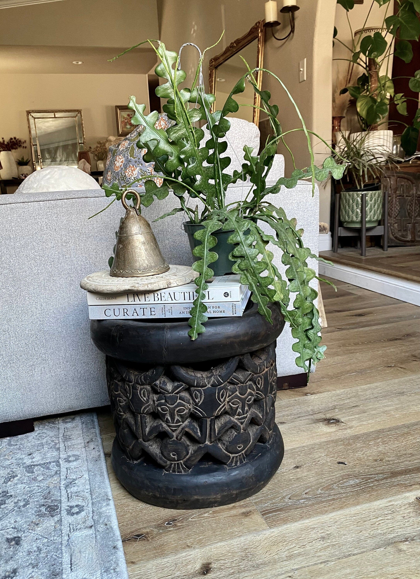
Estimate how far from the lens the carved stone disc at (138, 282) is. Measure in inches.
48.9
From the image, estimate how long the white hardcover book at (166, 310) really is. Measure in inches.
11.5
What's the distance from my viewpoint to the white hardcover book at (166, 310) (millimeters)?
1277
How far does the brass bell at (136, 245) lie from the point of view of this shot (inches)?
50.6
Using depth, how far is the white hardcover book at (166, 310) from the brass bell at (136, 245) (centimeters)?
13.6
